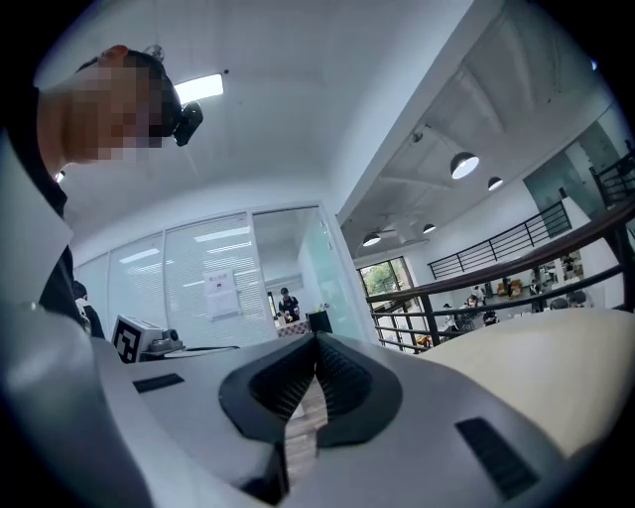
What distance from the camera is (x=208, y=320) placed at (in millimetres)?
1192

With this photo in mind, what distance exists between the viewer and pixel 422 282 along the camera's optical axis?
5.56 m

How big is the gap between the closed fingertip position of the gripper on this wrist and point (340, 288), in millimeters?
1746

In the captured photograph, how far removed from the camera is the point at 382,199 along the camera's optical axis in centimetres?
421.6

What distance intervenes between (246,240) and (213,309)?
78.0cm

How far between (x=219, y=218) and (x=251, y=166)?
943mm

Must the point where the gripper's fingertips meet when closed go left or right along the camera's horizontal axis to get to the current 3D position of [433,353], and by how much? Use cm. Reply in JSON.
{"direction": "right", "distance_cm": 51.4}

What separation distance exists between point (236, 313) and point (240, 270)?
1.396ft

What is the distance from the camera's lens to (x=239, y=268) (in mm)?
1427

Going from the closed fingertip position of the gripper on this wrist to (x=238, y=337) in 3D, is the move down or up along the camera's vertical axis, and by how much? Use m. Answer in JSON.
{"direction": "down", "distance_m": 0.737}

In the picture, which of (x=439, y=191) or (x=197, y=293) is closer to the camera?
(x=197, y=293)

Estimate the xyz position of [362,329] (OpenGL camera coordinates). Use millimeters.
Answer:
(478, -824, -1525)

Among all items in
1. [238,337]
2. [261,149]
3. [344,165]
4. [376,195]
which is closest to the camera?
[238,337]

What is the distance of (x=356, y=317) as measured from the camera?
157.2cm

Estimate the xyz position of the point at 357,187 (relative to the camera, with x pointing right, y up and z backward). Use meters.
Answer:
(0.406, 0.724, -1.486)

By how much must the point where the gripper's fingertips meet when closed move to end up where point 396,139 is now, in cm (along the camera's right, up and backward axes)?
(63.2, 99.5, -85.4)

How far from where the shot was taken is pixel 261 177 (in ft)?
6.08

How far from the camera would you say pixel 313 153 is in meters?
2.22

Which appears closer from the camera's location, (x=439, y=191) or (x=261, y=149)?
(x=261, y=149)

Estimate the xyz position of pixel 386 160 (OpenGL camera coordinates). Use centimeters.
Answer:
(61.5, 87.2, -117.6)

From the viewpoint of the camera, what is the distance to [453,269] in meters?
4.89

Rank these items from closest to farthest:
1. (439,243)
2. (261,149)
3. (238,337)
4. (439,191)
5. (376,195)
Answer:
(238,337)
(261,149)
(376,195)
(439,191)
(439,243)

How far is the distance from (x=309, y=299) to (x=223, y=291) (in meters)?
2.28

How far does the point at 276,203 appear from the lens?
177.6 cm

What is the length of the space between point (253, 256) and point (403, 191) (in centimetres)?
457.9

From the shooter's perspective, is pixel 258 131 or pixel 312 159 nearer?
pixel 258 131

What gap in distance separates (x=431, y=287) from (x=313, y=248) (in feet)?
5.61
